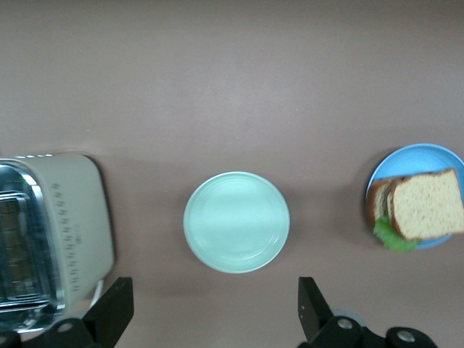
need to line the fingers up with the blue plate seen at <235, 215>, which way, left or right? Right.
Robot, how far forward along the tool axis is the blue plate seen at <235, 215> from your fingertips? Around 38.1 centimeters.
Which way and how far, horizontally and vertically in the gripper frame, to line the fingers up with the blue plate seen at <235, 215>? Right 1.3 centimeters; down 4.6 centimeters.
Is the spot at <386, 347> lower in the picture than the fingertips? Yes.
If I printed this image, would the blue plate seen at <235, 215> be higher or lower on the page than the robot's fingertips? Higher.
